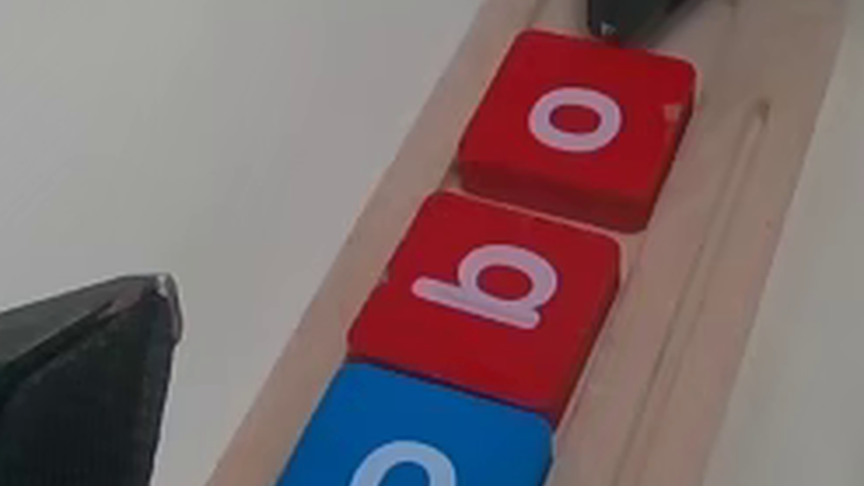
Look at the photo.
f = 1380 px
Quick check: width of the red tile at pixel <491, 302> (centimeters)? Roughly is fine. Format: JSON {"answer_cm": 3}
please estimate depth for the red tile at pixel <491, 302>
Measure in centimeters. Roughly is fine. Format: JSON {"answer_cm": 19}
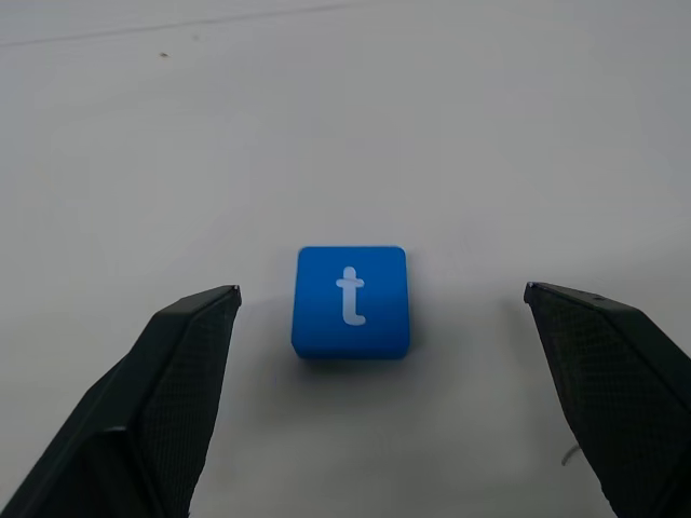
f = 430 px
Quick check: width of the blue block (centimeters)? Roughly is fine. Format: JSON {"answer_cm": 3}
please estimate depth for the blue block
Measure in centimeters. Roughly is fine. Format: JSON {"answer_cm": 12}
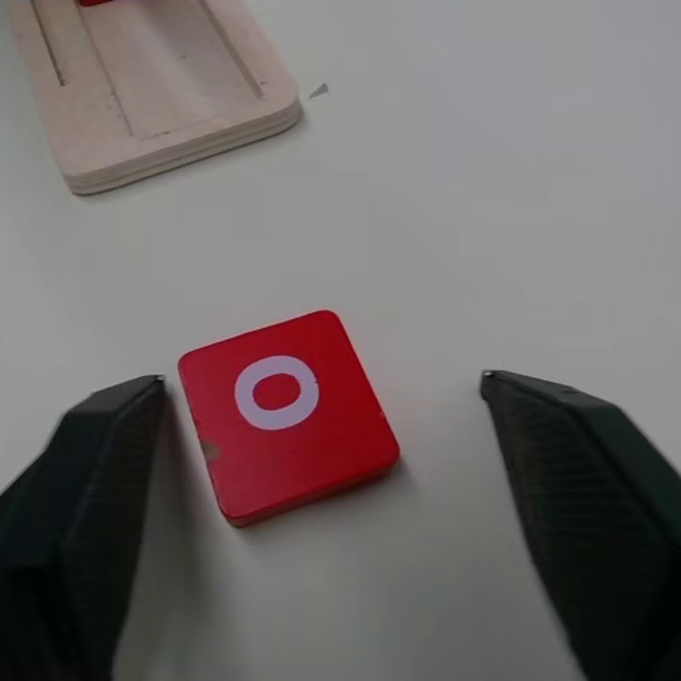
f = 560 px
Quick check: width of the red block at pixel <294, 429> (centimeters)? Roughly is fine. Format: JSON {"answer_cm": 3}
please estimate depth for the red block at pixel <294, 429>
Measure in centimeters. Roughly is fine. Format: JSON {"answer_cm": 10}
